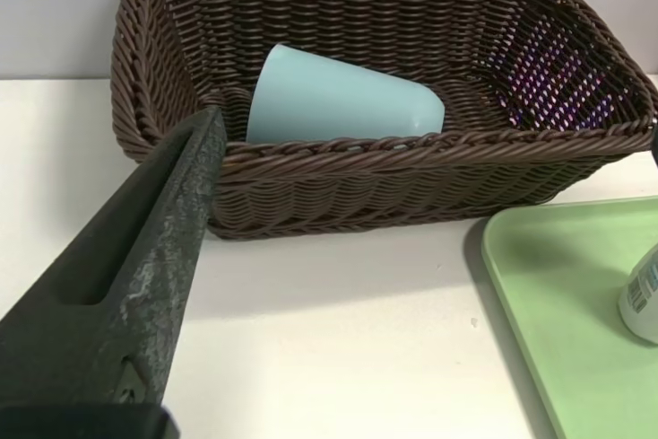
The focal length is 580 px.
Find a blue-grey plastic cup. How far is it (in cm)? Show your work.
Position in the image: (324, 99)
Endpoints: (254, 93), (434, 93)
Size in pixels = 434 - 254 = 180 px
True size ~ 10.2 cm
Distance from the camera = focal length * true size / size in pixels = 580 * 10.2 / 180 = 32.9 cm
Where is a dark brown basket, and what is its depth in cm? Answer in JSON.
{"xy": [471, 24], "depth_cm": 45.1}
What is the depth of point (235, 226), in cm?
31.5
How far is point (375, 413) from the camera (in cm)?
27.3
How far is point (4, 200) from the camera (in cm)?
33.0
